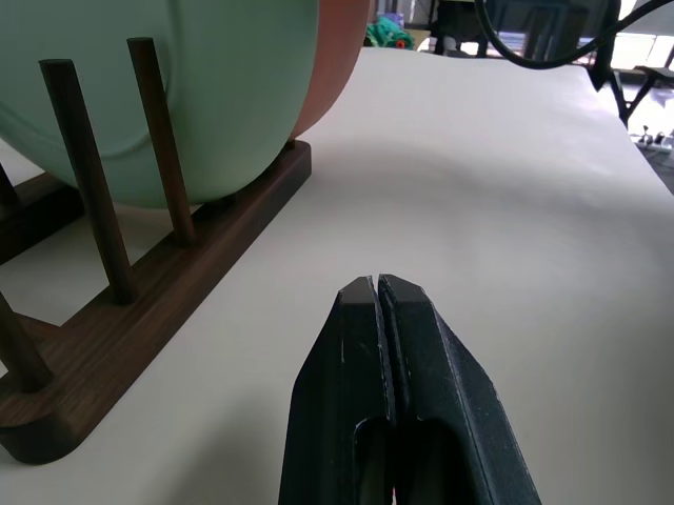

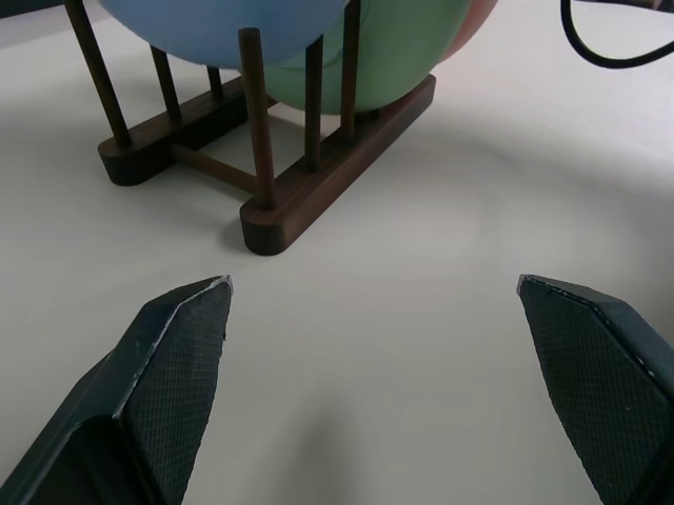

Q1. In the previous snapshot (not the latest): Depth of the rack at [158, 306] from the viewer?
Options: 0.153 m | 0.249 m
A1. 0.153 m

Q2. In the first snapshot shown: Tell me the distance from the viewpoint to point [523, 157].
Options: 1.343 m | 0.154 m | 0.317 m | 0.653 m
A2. 0.317 m

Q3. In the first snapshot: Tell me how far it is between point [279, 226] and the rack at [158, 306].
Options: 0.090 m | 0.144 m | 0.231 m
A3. 0.090 m

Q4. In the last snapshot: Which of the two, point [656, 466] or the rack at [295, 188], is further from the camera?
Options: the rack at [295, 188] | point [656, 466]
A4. the rack at [295, 188]

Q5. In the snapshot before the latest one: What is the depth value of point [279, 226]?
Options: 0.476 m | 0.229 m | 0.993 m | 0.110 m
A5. 0.229 m

